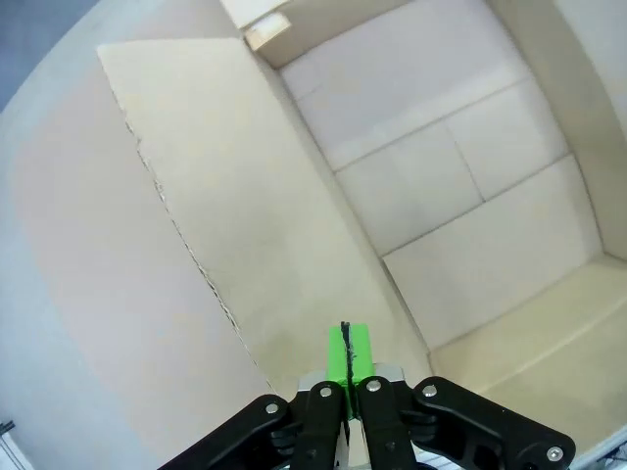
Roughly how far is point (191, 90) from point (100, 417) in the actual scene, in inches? 18.5 inches.
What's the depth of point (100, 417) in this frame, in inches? 16.1 inches.
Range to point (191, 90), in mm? 176 millimeters.
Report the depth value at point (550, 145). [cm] 28.1 centimeters.
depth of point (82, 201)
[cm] 35.1 centimeters.
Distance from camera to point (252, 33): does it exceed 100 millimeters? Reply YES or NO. YES.
